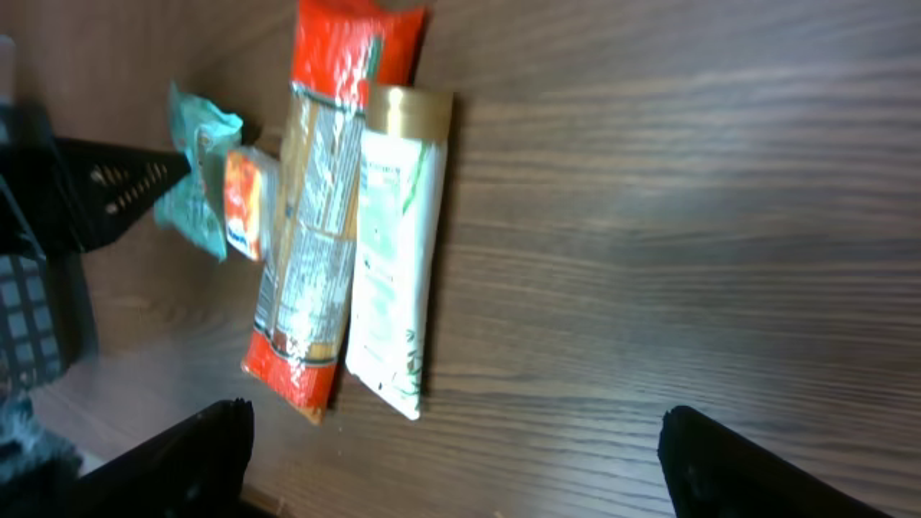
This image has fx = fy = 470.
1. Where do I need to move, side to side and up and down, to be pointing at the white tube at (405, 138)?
2.9 centimetres to the left; 2.4 centimetres up
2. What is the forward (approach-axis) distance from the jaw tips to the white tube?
18.4 centimetres
